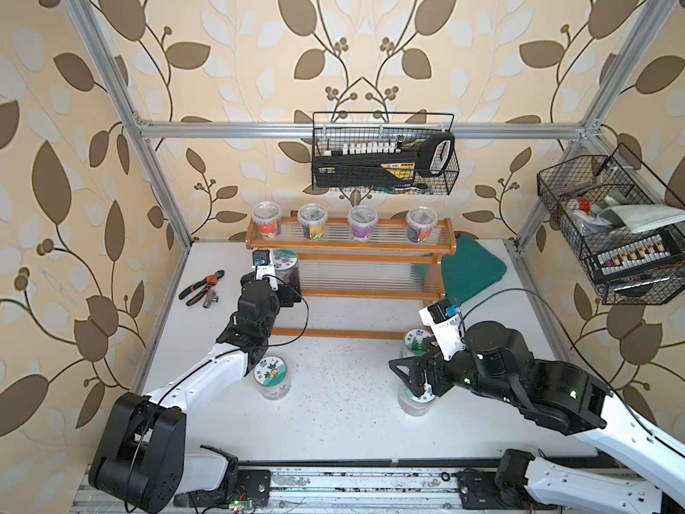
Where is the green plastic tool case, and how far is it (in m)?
(467, 273), 0.768 m
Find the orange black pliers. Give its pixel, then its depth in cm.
(205, 287), 109.8 cm
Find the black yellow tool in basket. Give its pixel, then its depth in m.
(395, 165), 0.826 m
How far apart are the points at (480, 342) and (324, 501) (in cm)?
52.2
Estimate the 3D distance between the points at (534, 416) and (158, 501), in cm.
47.8
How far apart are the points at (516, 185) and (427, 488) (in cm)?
89.2
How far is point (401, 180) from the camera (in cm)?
87.0
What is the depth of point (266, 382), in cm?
82.8
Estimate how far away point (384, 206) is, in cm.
113.7
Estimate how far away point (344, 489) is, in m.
0.767
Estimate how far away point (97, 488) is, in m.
0.436
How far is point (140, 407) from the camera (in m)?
0.444
